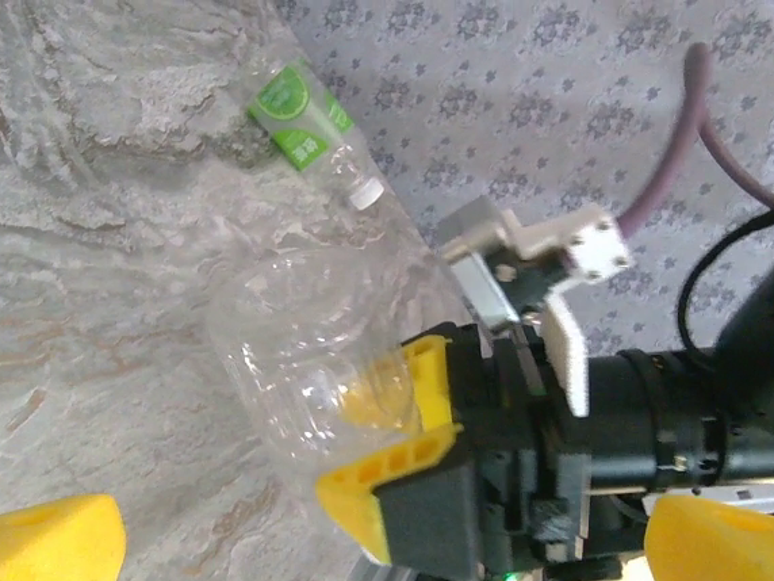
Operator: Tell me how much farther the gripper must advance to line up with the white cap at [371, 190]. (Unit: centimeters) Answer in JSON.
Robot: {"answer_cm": 43.9}
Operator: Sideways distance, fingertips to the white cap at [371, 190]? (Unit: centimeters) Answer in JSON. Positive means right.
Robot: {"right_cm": -1.1}
